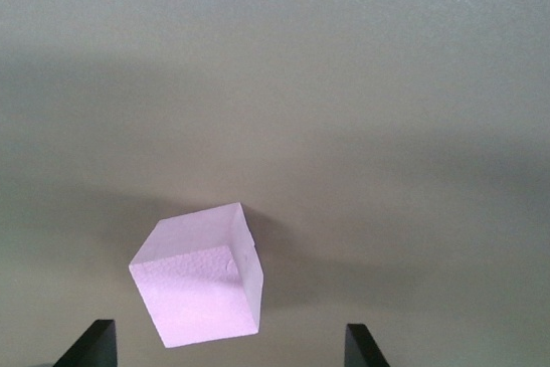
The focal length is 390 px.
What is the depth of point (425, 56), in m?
0.215
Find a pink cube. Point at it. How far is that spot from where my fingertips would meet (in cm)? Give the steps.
Where the fingertips would meet: at (231, 342), depth ≈ 16.4 cm
Pink cube: at (199, 277), depth ≈ 21.0 cm
Ahead = object depth - fingertip depth = 21.0 - 16.4 = 4.6 cm
Right of the fingertips ≈ -2.0 cm
Down from the fingertips ≈ -1.8 cm
Total distance = sqrt(ahead^2 + right^2 + down^2) = sqrt(4.6^2 + (-2.0)^2 + (-1.8)^2) = 5.3 cm
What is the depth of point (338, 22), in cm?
21.1
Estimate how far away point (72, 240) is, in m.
0.281
